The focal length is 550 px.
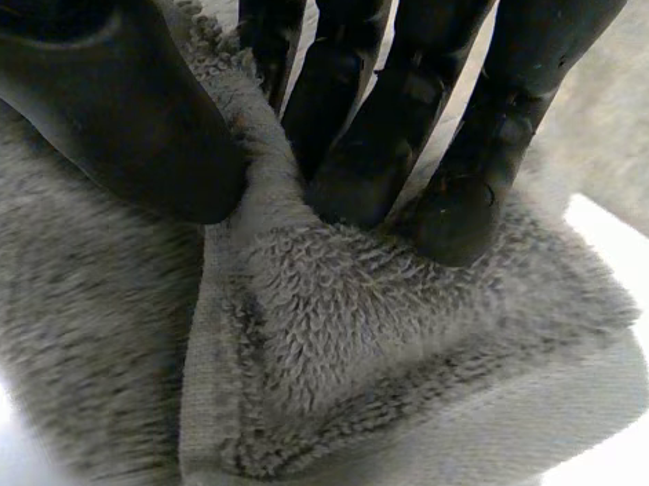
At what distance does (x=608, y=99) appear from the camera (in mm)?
566

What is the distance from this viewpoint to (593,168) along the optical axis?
22.85 inches

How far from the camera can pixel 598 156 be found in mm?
577

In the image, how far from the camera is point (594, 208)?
1.849ft

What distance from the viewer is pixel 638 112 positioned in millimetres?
553

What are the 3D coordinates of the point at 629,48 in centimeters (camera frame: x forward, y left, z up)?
(55.1, -29.2, 18.7)

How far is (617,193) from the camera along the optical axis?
1.870ft

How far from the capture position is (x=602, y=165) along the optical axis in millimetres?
575

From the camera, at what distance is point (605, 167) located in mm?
574

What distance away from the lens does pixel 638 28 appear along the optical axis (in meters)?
0.55

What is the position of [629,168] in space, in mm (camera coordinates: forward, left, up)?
(562, -300, 73)
